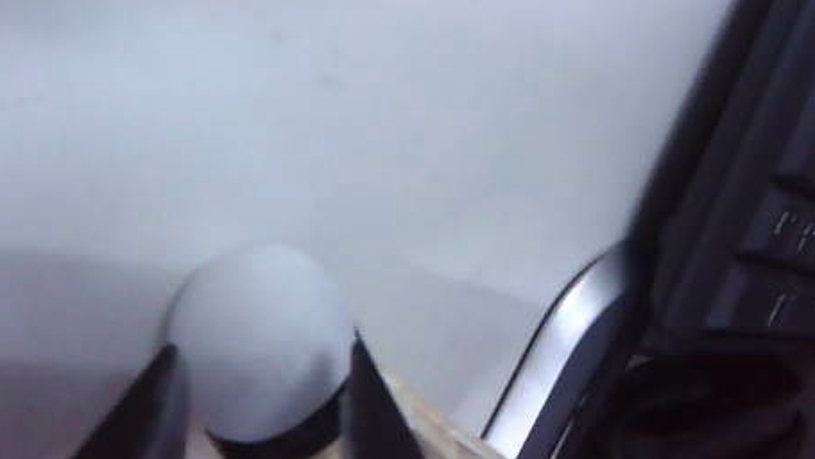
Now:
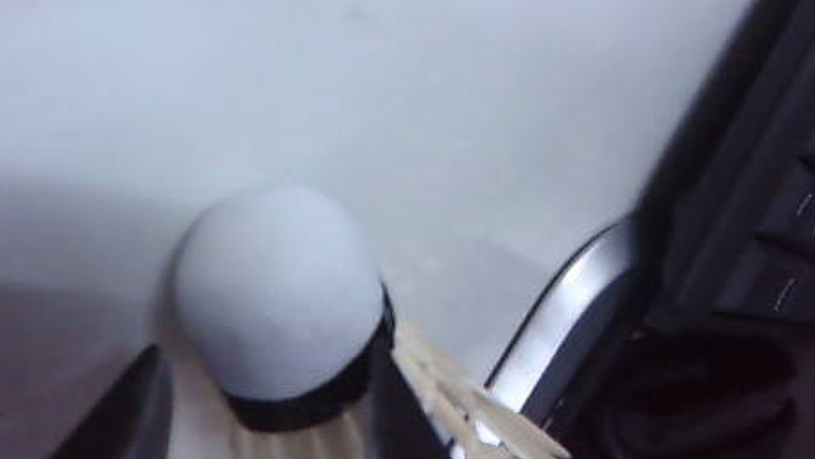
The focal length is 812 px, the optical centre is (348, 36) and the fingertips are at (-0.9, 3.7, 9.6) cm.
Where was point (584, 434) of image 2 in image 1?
[596, 458]
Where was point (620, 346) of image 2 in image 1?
[618, 375]
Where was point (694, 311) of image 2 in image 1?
[682, 330]
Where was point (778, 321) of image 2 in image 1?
[776, 337]
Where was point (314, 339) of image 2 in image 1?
[290, 390]
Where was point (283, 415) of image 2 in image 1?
[269, 453]
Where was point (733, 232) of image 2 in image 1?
[714, 254]
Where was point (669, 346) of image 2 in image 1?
[671, 369]
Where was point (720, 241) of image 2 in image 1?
[702, 263]
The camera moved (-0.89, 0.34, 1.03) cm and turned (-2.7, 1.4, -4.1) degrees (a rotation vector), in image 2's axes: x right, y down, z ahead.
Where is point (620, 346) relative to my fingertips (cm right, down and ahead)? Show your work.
Match in image 1: (618, 375)
Lens distortion: small
Without the rotation = (618, 375) rotated by (2.7, -1.4, 4.1) degrees = (569, 346)
Disparity in x = 569 - 620 = -51 px
Pixels from centre = 569 - 348 = 221 px
Depth = (focal length · move right - pixels from centre · move ahead) / disparity = (812 · (-0.89) - 221 · 1.03) / (-51) = (-722.68 - 227.63) / (-51) = -950.31 / (-51) = 18.6 cm
Right of the camera = (x - centre x) · depth / focal length = (620 - 348) · 18.6 / 812 = 6.2 cm
Down from the camera = (y - centre y) · depth / focal length = (346 - 36) · 18.6 / 812 = 7.1 cm
Offset = (right, down, depth) - fingertips = (6.2, 7.1, 18.6) - (-0.9, 3.7, 9.6) = (7.1, 3.4, 9.0) cm
Between the fingers? no
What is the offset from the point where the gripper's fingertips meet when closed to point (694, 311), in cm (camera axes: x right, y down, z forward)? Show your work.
Match in image 1: (682, 330)
Lens distortion: small
Without the rotation = (682, 330) rotated by (2.7, -1.4, 4.1) degrees = (634, 307)
Disparity in x = 634 - 694 = -60 px
Pixels from centre = 634 - 348 = 286 px
Depth = (focal length · move right - pixels from centre · move ahead) / disparity = (812 · (-0.89) - 286 · 1.03) / (-60) = (-722.68 - 294.58) / (-60) = -1017.26 / (-60) = 17.0 cm
Right of the camera = (x - centre x) · depth / focal length = (694 - 348) · 17.0 / 812 = 7.2 cm
Down from the camera = (y - centre y) · depth / focal length = (311 - 36) · 17.0 / 812 = 5.8 cm
Offset = (right, down, depth) - fingertips = (7.2, 5.8, 17.0) - (-0.9, 3.7, 9.6) = (8.1, 2.1, 7.4) cm
Between the fingers? no
